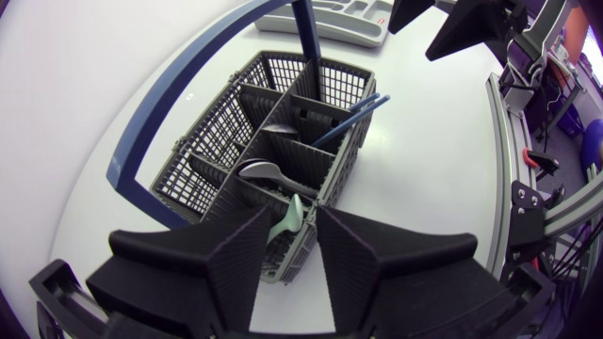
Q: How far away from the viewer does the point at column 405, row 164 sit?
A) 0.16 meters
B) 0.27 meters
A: B
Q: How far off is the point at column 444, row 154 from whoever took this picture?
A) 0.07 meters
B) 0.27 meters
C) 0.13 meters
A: B
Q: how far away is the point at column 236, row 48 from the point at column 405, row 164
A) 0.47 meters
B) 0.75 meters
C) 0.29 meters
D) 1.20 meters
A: A
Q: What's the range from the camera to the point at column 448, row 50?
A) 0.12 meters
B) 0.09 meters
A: A
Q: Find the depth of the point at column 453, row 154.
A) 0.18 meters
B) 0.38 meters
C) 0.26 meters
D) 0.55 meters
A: C
